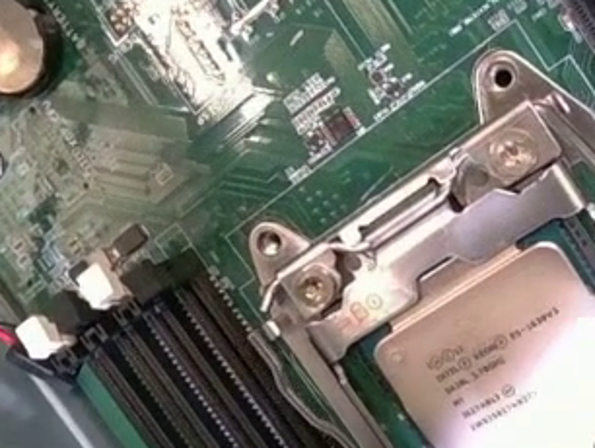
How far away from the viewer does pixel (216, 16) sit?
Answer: 15.9 cm
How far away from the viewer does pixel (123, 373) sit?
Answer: 17.4 cm
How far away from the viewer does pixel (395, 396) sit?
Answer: 15.5 cm
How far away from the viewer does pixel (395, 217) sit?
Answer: 14.7 cm
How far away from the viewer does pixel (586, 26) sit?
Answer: 13.5 cm
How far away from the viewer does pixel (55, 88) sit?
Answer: 17.3 cm
